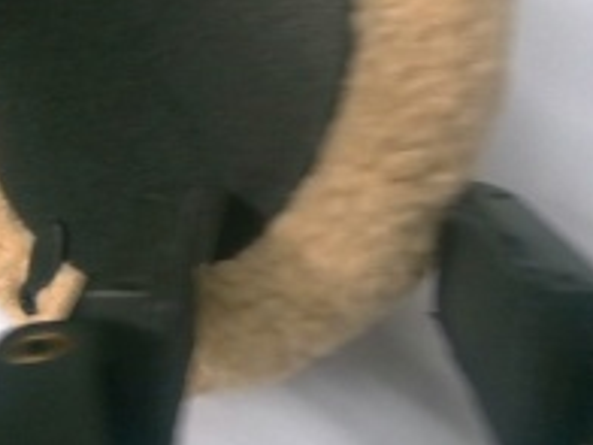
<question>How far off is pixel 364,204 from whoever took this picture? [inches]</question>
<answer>3.7 inches</answer>
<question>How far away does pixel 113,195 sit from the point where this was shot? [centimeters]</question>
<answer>12.0 centimeters</answer>
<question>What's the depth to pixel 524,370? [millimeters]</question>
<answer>75 millimeters</answer>
